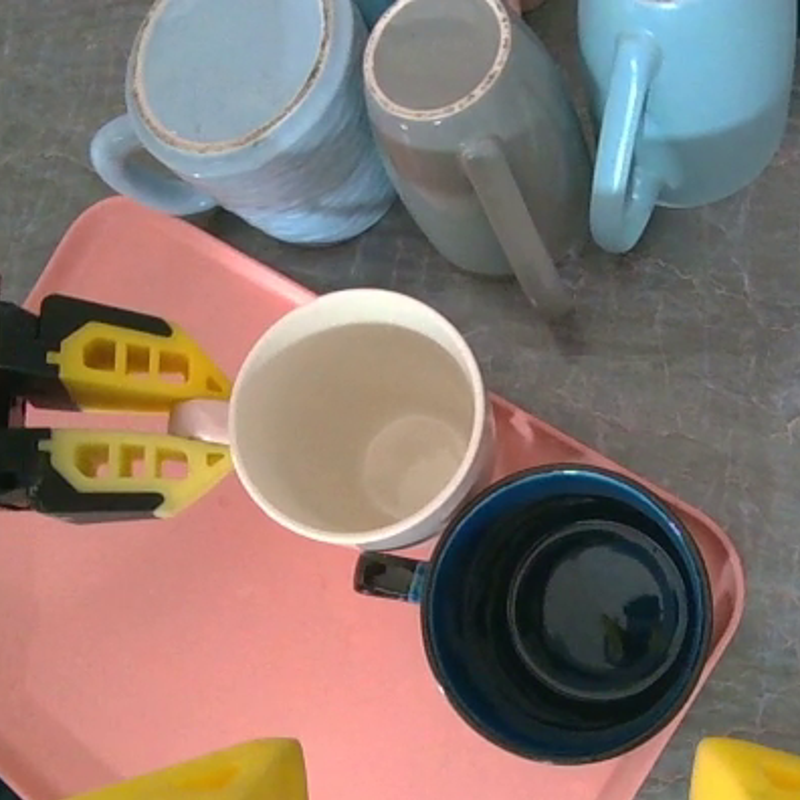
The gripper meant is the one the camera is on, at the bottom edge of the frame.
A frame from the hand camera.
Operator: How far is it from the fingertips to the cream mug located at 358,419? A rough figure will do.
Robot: Close to 23 cm.
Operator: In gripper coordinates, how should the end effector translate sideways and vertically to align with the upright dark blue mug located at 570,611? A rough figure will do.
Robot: To line the gripper up with the upright dark blue mug located at 570,611 in its own frame, it should move 3 cm to the right and 11 cm down.
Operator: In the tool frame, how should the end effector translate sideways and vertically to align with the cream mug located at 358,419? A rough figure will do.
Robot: In the tool frame, pointing the fingers straight at the cream mug located at 358,419 calls for a shift of 5 cm to the left and 4 cm down.
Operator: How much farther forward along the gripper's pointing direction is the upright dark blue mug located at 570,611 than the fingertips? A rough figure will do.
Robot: 19 cm or so.
